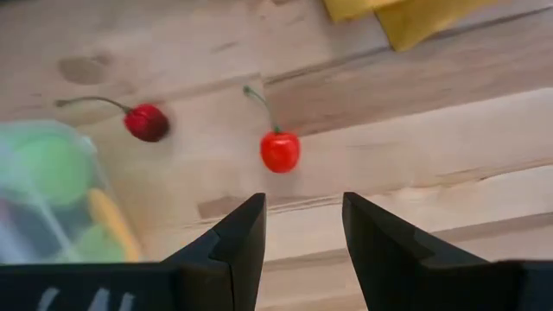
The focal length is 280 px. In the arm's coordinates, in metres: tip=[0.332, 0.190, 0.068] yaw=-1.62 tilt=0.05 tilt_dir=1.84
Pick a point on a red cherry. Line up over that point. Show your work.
Red cherry: at (279, 142)
Going straight down, the gripper lands at: (304, 143)
Gap right in the image: about -0.015 m
Gap up in the image: about 0.006 m
Image right, in the arm's axes = (cos(yaw), sin(yaw)) = (cos(-1.62), sin(-1.62)) = (-0.049, -0.999)
Image up, in the arm's axes = (-sin(yaw), cos(yaw)) = (0.999, -0.049)
Move = gap right * image right + gap up * image up = -0.015 * (-0.049, -0.999) + 0.006 * (0.999, -0.049) = (0.007, 0.015) m
New position = tip + move = (0.332, 0.190) + (0.007, 0.015) = (0.339, 0.205) m
Length of the move = sqrt(0.007^2 + 0.015^2) = 0.017 m
Lined up before moving (within 0.02 m)? 0.017 < 0.02, so yes
